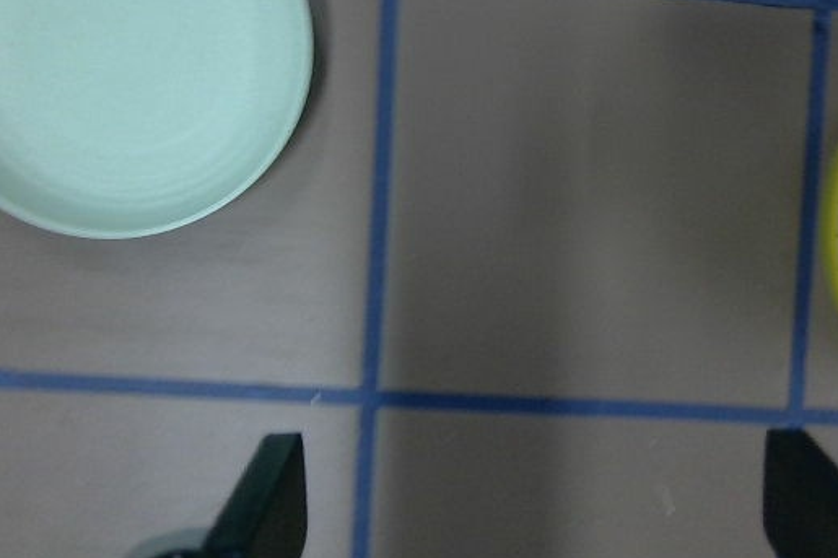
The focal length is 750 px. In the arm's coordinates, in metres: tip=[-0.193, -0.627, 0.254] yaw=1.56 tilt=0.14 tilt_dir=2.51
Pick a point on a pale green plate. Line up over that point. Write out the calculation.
Pale green plate: pixel (129, 21)
Spot straight below the gripper: (457, 284)
Gap right in the picture ≈ -0.175 m
Gap up in the picture ≈ 0.144 m
Picture right, in the arm's axes = (cos(yaw), sin(yaw)) = (cos(1.56), sin(1.56)) = (0.011, 1.000)
Picture up, in the arm's axes = (-sin(yaw), cos(yaw)) = (-1.000, 0.011)
Move = gap right · picture right + gap up · picture up = -0.175 · (0.011, 1.000) + 0.144 · (-1.000, 0.011) = (-0.146, -0.173) m
Goal = tip + move = (-0.193, -0.627) + (-0.146, -0.173) = (-0.339, -0.800) m
Length of the move = √((-0.146)² + (-0.173)²) = 0.226 m
Already lined up (within 0.02 m)? 0.226 ≥ 0.02, so no
